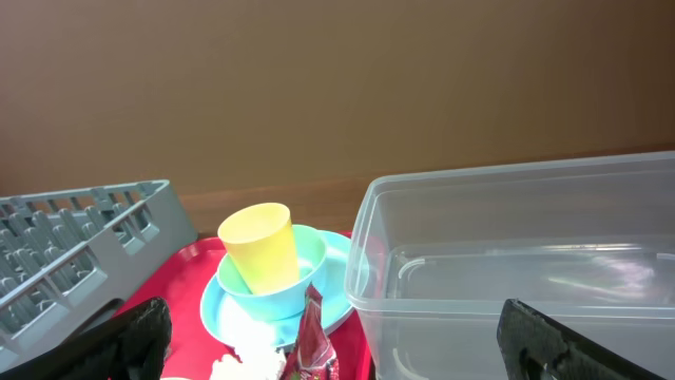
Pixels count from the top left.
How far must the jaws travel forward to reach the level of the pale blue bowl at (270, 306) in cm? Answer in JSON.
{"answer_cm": 17}
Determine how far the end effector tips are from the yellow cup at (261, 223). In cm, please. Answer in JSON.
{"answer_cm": 28}
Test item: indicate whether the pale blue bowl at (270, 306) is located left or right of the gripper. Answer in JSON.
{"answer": "left"}
